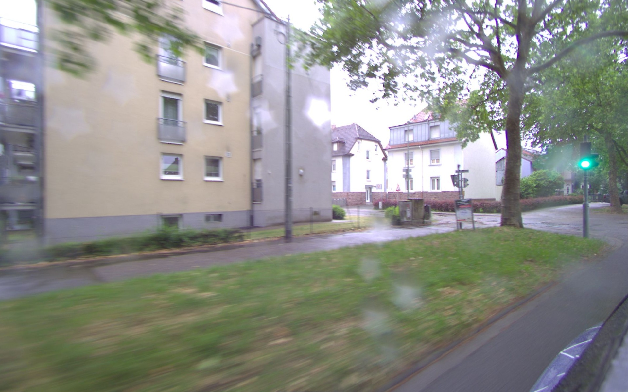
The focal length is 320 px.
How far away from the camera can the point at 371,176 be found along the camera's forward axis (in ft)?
165

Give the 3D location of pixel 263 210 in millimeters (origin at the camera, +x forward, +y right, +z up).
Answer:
(16867, -2426, -918)

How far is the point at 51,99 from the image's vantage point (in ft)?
39.5

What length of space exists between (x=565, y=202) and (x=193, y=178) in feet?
135

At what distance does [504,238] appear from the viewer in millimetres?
10046

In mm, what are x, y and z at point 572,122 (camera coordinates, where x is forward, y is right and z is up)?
(26614, 21537, 5545)

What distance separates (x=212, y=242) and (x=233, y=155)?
22.8ft

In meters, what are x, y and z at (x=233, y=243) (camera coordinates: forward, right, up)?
(10.98, -2.60, -1.68)

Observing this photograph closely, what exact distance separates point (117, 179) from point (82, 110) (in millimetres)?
2850

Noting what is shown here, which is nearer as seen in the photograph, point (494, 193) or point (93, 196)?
point (93, 196)

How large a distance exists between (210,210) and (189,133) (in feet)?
12.1

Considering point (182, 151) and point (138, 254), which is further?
point (182, 151)

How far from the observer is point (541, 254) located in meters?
7.24

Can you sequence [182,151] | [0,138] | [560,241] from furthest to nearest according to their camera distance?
1. [182,151]
2. [0,138]
3. [560,241]

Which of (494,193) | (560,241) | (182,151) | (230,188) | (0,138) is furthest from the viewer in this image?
(494,193)

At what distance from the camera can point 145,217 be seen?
14.1 m

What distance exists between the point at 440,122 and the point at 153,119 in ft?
106

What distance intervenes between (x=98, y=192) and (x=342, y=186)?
1446 inches

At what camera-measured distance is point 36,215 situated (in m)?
11.9

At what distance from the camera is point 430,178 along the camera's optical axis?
3739cm

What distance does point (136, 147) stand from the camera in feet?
45.7

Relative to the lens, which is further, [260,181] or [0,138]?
[260,181]

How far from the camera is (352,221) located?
1860 cm
